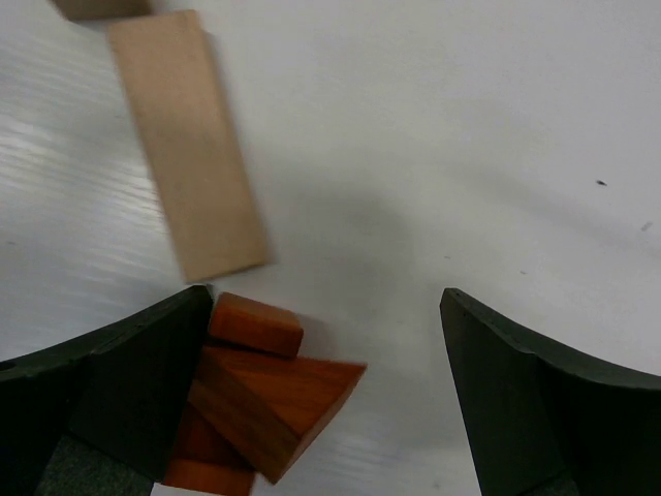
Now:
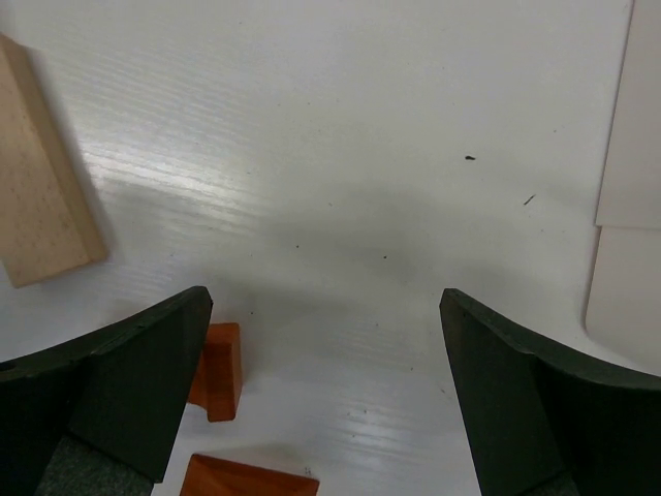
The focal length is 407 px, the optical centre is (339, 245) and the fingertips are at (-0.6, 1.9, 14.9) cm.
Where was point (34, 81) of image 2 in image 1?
[215, 67]
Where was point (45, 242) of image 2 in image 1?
[223, 239]
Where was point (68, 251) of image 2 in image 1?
[243, 250]
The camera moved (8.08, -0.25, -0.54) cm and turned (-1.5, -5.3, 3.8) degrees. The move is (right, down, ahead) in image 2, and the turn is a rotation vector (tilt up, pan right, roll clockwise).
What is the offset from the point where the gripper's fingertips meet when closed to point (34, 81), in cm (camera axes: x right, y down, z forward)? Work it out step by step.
Match in image 1: (215, 67)
Lens distortion: small
Without the rotation = (215, 67) rotated by (1.5, 5.3, -3.8) degrees = (242, 66)
Parallax in x = 242 - 34 = 208 px
Pixels from centre = 242 - 339 = -97 px
Depth = (focal length * move right - pixels from centre * move ahead) / parallax = (407 * 8.08 - (-97) * (-0.54)) / 208 = (3288.56 - 52.38) / 208 = 3236.18 / 208 = 15.6 cm
Right of the camera ≈ -11.9 cm
Down from the camera ≈ -6.4 cm
From the fingertips = (right, down, depth) - fingertips = (-11.9, -6.4, 15.6) - (-0.6, 1.9, 14.9) = (-11.3, -8.3, 0.7) cm
Is that point where the fingertips would close? no
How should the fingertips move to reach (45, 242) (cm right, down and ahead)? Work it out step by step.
Match in image 1: (223, 239)
Lens distortion: small
Without the rotation = (223, 239) rotated by (1.5, 5.3, -3.8) degrees = (262, 235)
Parallax in x = 262 - 45 = 217 px
Pixels from centre = 262 - 339 = -77 px
Depth = (focal length * move right - pixels from centre * move ahead) / parallax = (407 * 8.08 - (-77) * (-0.54)) / 217 = (3288.56 - 41.58) / 217 = 3246.98 / 217 = 15.0 cm
Right of the camera ≈ -11.0 cm
Down from the camera ≈ -0.1 cm
From the fingertips = (right, down, depth) - fingertips = (-11.0, -0.1, 15.0) - (-0.6, 1.9, 14.9) = (-10.4, -2.0, 0.1) cm
Is that point where the fingertips would close? no
